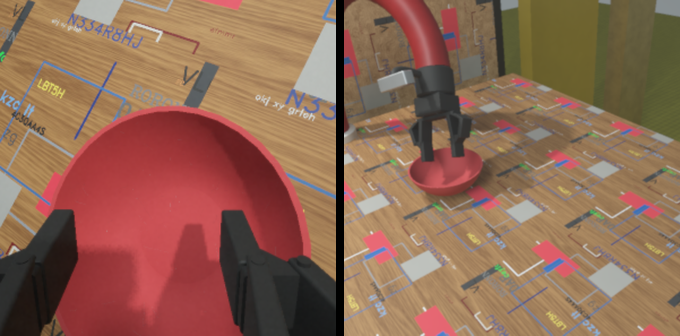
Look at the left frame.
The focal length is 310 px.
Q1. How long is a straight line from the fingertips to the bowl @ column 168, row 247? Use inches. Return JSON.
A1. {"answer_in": 2.3}

